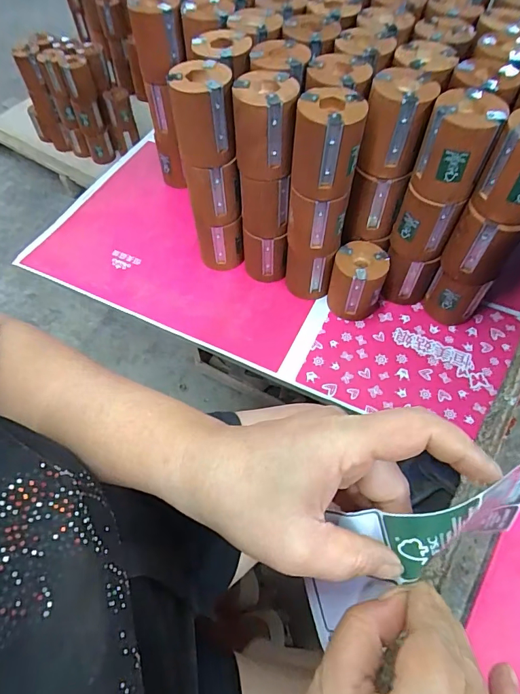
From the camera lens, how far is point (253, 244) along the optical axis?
0.67 m

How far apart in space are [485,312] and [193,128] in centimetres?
53.4

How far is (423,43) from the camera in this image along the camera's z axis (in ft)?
1.91

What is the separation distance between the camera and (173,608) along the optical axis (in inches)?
11.50

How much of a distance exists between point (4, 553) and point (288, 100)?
53.3cm

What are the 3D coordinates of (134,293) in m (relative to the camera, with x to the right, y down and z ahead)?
(-0.212, -0.090, 0.721)

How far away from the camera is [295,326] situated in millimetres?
682

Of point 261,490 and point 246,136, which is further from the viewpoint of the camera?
point 246,136

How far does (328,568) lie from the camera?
0.17 m

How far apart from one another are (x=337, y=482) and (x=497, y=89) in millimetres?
556

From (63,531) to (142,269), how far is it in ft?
2.12

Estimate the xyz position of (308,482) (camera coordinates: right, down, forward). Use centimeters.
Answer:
(1.9, 5.4, 16.8)

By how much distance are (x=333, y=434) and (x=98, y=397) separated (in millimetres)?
125

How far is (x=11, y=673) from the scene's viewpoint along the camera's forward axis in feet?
0.43

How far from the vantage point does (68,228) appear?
2.694ft

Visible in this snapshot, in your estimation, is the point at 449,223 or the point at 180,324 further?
the point at 180,324

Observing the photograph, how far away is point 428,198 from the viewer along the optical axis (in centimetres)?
54.9

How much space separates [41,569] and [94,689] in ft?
0.15

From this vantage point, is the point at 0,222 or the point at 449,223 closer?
the point at 449,223

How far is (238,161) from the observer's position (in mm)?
573

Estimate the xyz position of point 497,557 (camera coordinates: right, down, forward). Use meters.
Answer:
(0.167, 0.147, 0.299)

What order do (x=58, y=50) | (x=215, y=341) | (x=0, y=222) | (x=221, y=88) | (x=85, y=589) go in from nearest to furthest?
(x=85, y=589)
(x=221, y=88)
(x=215, y=341)
(x=58, y=50)
(x=0, y=222)

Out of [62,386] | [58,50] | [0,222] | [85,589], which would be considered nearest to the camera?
[85,589]
